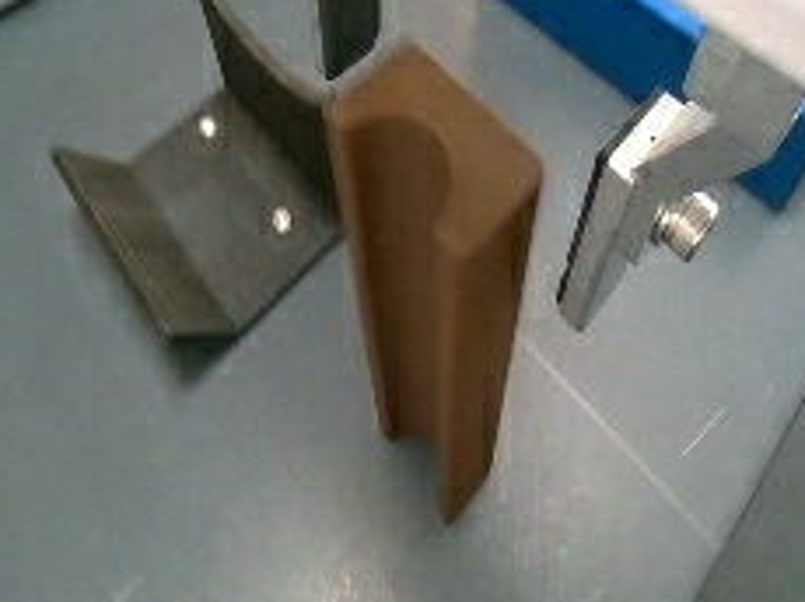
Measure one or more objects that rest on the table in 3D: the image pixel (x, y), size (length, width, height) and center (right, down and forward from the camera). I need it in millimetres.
brown plastic block: [439, 197]; [47, 29, 151]; [11, 11, 188] mm

